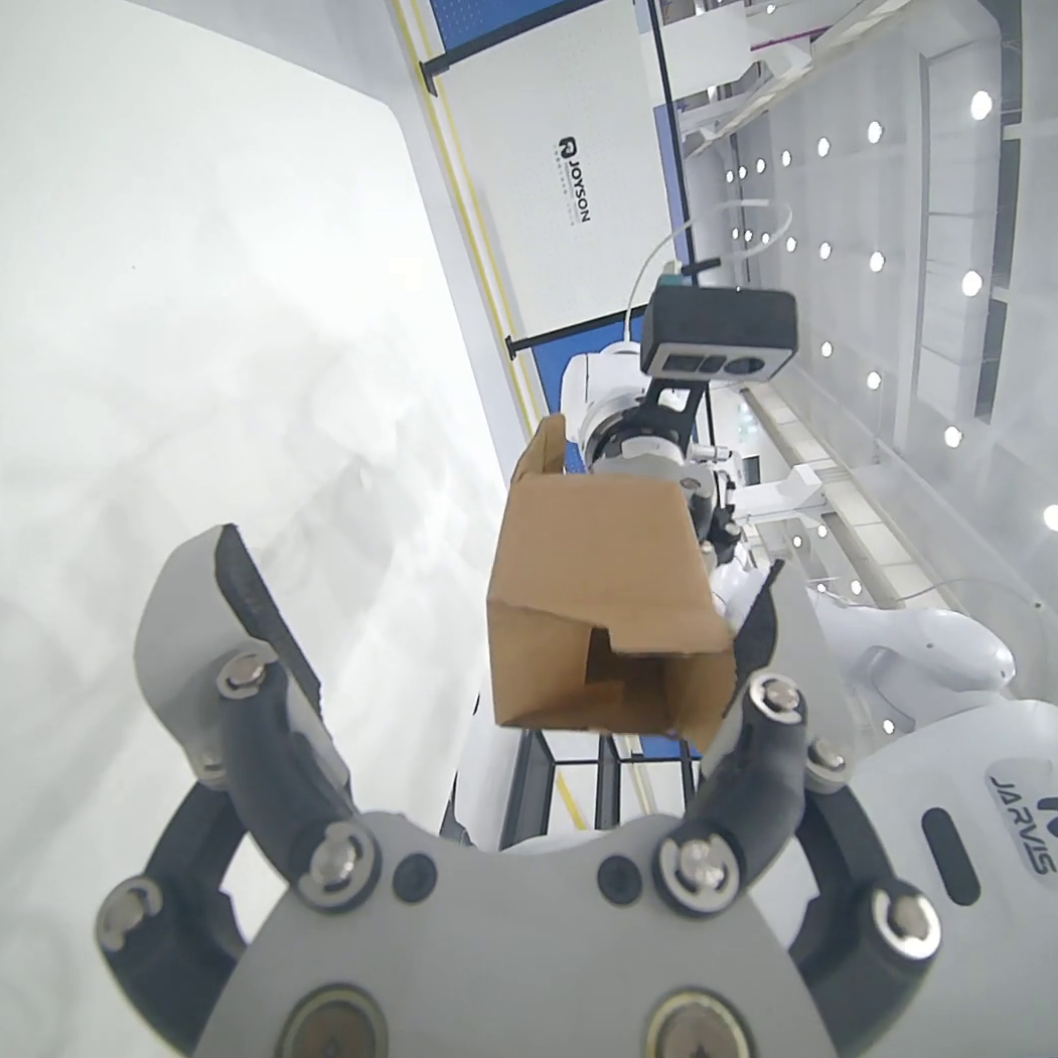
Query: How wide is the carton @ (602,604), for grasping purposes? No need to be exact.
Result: Around 8 cm.
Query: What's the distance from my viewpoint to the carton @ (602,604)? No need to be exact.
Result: Around 16 cm.
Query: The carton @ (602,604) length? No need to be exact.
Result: Around 11 cm.
